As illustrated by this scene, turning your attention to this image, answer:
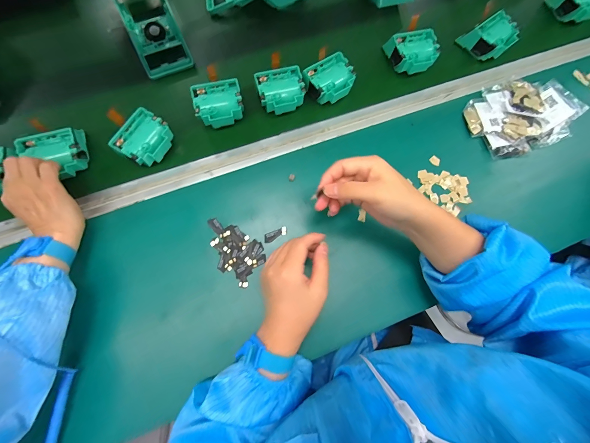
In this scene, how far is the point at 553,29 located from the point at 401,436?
0.871 meters

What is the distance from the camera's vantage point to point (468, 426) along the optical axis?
0.215m

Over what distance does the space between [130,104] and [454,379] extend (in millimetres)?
587

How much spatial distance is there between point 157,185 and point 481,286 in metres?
0.466

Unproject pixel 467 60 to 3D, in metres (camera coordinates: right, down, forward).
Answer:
(0.338, -0.317, 0.534)

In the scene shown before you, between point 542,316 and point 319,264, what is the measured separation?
244mm

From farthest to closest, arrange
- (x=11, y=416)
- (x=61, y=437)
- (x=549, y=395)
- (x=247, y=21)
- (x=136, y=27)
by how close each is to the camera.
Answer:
1. (x=247, y=21)
2. (x=136, y=27)
3. (x=61, y=437)
4. (x=11, y=416)
5. (x=549, y=395)

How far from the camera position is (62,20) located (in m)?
0.501

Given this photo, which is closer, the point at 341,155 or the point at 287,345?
the point at 287,345

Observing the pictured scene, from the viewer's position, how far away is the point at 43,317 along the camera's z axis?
0.298 metres

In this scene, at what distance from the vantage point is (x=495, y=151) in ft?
1.530

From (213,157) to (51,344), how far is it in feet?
1.021

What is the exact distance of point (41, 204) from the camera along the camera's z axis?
340mm

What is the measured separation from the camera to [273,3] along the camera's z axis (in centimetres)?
50.3

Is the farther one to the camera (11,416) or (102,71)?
(102,71)

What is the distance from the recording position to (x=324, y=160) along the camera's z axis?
44.6 centimetres

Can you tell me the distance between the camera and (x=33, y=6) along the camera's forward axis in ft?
1.739

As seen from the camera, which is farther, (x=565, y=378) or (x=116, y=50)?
(x=116, y=50)

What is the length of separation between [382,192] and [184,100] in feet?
1.245

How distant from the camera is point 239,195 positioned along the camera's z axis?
1.380ft

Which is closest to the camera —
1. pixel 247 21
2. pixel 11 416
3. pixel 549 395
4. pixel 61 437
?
pixel 549 395

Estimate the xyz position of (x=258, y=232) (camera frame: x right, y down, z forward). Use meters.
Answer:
(-0.055, 0.017, 0.406)

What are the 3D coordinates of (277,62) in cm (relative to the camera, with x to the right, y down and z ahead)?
(-2.9, -25.8, 44.2)
